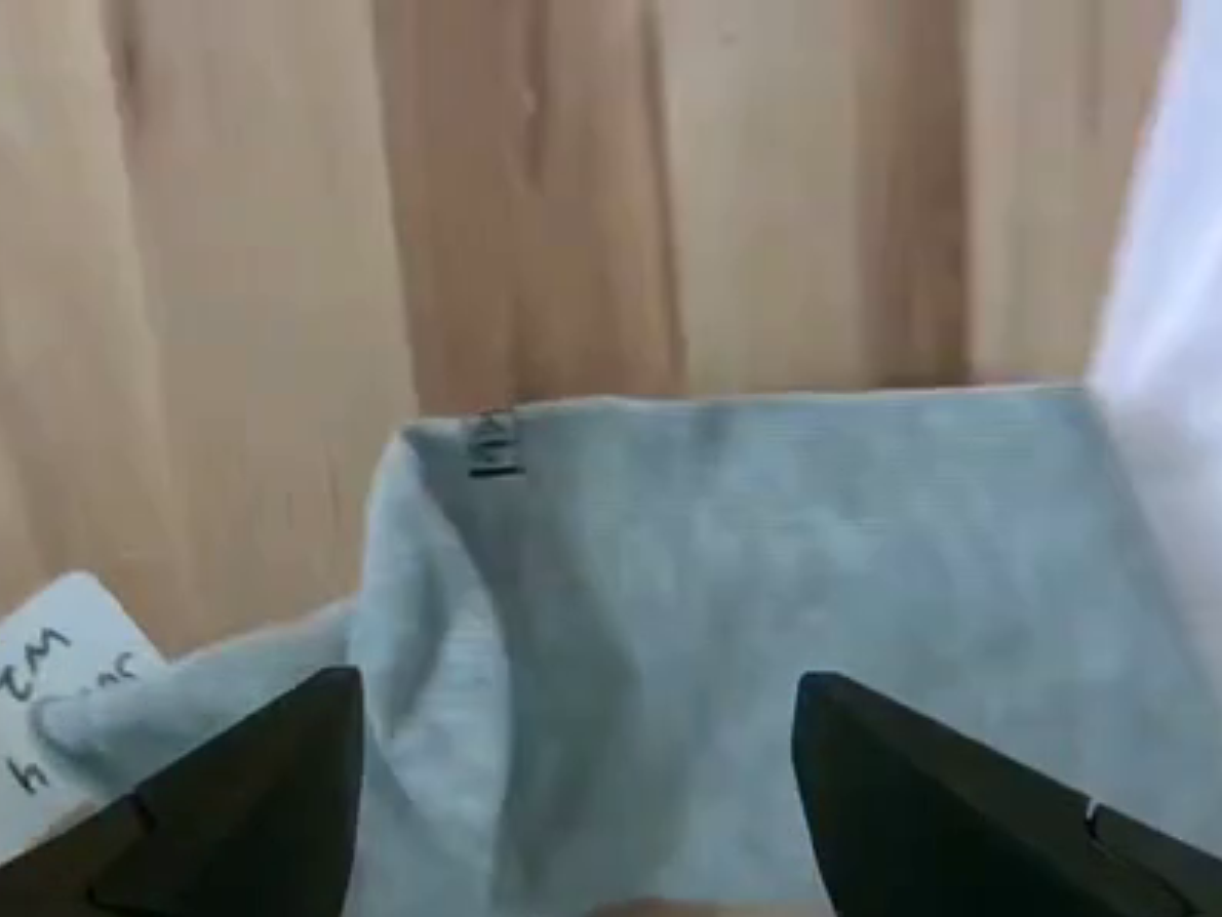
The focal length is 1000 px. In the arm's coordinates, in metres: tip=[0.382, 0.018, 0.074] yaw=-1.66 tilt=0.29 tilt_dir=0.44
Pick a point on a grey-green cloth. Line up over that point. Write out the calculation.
Grey-green cloth: at (743, 666)
Going straight down, the gripper lands at: (610, 655)
Error right in the image ≈ 0.020 m
Error up in the image ≈ -0.001 m
Image right, in the arm's axes = (cos(yaw), sin(yaw)) = (cos(-1.66), sin(-1.66)) = (-0.089, -0.996)
Image up, in the arm's axes = (-sin(yaw), cos(yaw)) = (0.996, -0.089)
Move = error right * image right + error up * image up = 0.020 * (-0.089, -0.996) + (-0.001) * (0.996, -0.089) = (-0.003, -0.020) m
Goal = tip + move = (0.382, 0.018) + (-0.003, -0.020) = (0.379, -0.002) m
Distance to move = sqrt((-0.003)^2 + (-0.020)^2) = 0.02022 m
Lined up before the move (within 0.02 m)? 0.02022 >= 0.02, so no
